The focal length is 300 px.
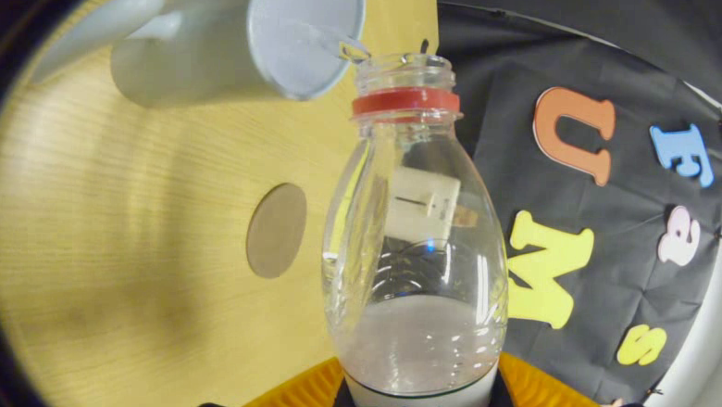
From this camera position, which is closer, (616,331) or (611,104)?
(616,331)

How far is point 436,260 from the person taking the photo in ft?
0.265

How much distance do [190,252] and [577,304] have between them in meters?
0.966

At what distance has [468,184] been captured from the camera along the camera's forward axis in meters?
0.086

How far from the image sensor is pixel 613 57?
0.728 m

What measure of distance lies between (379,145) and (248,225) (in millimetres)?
201

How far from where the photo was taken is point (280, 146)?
0.915ft

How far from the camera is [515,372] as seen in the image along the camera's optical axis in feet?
0.307

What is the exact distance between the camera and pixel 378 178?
0.291 ft

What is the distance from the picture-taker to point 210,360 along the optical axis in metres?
0.210

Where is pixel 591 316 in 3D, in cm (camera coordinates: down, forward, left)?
(39.5, 68.3, -70.7)

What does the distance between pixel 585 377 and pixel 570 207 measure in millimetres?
701

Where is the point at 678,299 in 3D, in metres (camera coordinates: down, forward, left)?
(0.393, 0.618, -1.212)

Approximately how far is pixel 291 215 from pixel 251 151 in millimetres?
101

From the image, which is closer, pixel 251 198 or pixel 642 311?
pixel 251 198

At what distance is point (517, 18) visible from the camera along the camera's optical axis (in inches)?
31.70

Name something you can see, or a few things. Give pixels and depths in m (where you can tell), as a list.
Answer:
- round brown coaster [276, 230]: 0.298 m
- handle [107, 20]
- red neck ring [407, 102]
- pale wooden tabletop [126, 262]

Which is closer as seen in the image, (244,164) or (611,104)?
(244,164)
